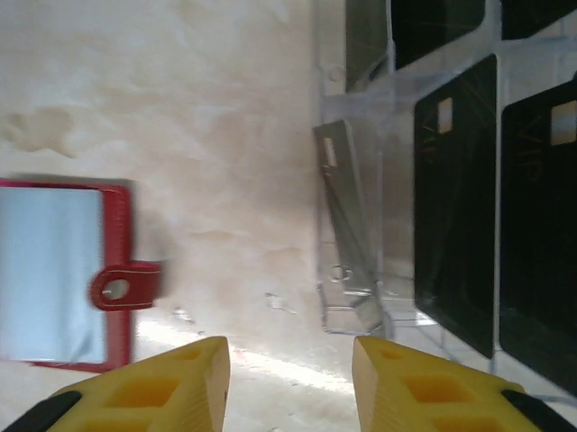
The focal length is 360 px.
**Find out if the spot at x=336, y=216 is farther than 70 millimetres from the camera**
yes

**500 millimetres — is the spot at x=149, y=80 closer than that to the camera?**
yes

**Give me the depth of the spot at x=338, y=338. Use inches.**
7 inches

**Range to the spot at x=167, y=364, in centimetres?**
7 centimetres

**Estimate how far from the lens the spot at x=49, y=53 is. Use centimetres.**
19 centimetres

